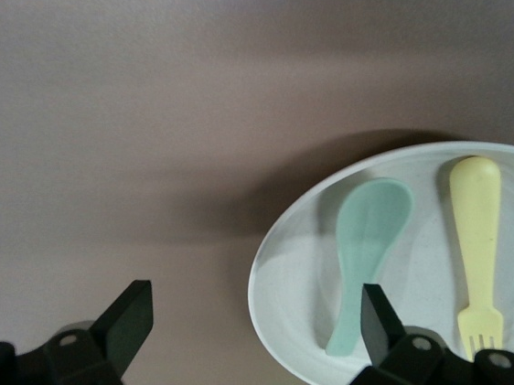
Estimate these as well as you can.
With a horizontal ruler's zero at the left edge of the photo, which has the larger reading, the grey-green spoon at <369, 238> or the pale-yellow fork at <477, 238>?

the pale-yellow fork

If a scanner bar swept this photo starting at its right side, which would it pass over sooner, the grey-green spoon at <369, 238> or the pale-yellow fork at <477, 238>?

the pale-yellow fork

